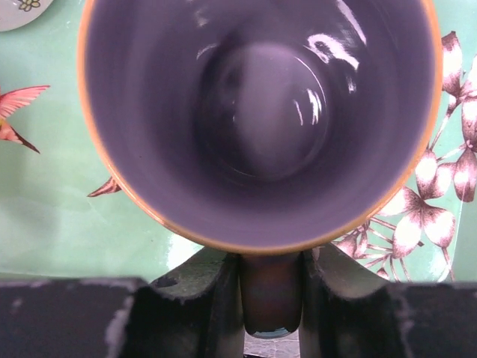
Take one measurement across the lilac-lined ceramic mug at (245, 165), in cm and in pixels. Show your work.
True span ≈ 8.0 cm
Opposite edges: (106, 165), (414, 165)
Span in the image = 414 − 106 = 308 px
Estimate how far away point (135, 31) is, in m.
0.092
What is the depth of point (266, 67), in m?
0.132
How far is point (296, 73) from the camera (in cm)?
13.3
